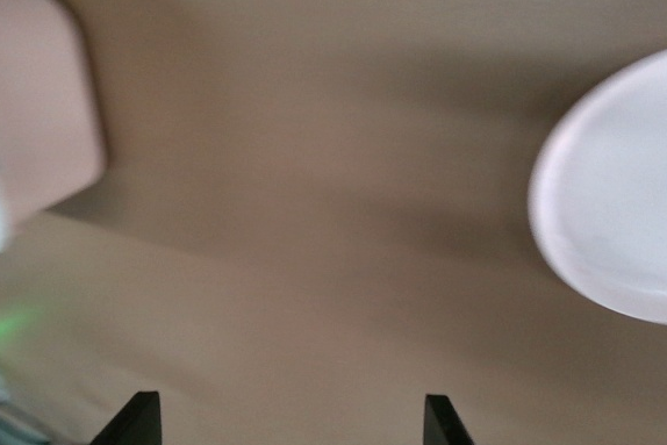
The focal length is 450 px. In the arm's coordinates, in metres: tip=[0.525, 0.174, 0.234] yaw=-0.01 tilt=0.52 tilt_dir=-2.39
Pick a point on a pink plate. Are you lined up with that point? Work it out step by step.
Pink plate: pixel (630, 192)
Spot straight below the gripper: (423, 190)
Offset right in the picture ≈ 0.141 m
Offset up in the picture ≈ 0.019 m
Picture right, in the arm's axes = (cos(yaw), sin(yaw)) = (cos(-0.01), sin(-0.01)) = (1.000, -0.010)
Picture up, in the arm's axes = (-sin(yaw), cos(yaw)) = (0.010, 1.000)
Move = offset right · picture right + offset up · picture up = 0.141 · (1.000, -0.010) + 0.019 · (0.010, 1.000) = (0.141, 0.018) m
Target = tip + move = (0.525, 0.174) + (0.141, 0.018) = (0.666, 0.192) m
Length of the move = √(0.141² + 0.018²) = 0.142 m
Lined up (within 0.02 m)? 0.142 ≥ 0.02, so no
